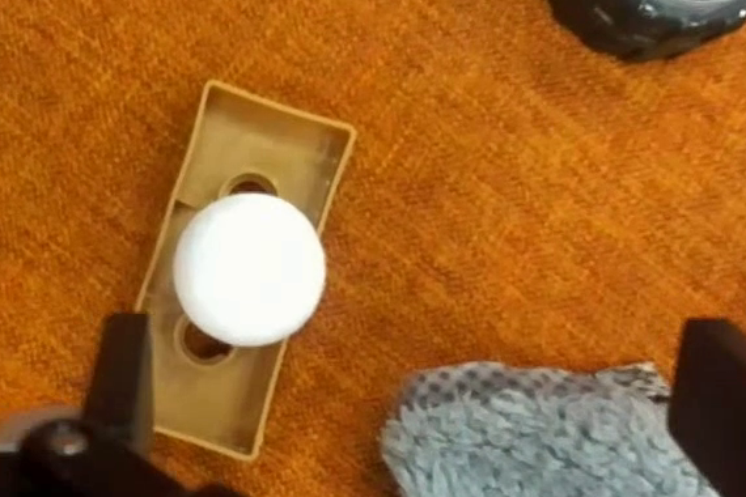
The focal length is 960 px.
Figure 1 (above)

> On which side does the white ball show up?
left
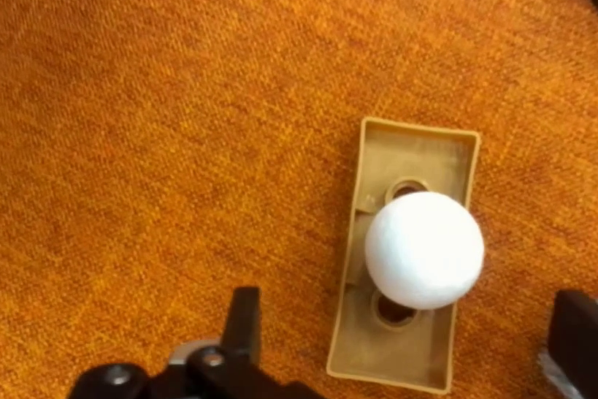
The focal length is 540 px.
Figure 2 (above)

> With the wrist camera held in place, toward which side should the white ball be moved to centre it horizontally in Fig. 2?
left
